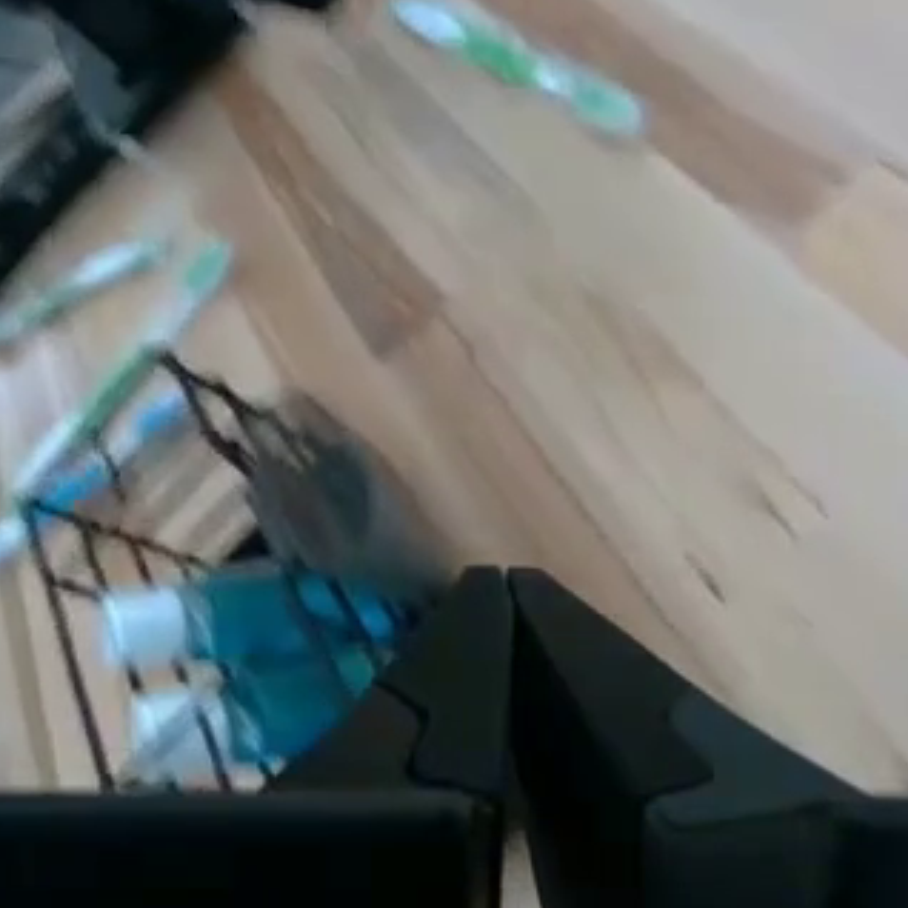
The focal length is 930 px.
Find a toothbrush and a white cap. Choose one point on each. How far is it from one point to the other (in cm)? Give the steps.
Toothbrush: pixel (69, 438), depth ≈ 47.9 cm
White cap: pixel (147, 615), depth ≈ 25.9 cm
Difference in the image plane ≈ 11.6 cm
Depth difference = 47.9 − 25.9 = 22.0 cm
Total distance = √(difference in the image plane² + depth difference²) = √(11.6² + 22.0²) = 24.9 cm
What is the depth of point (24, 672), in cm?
43.9
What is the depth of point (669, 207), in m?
0.321
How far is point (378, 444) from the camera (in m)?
0.361
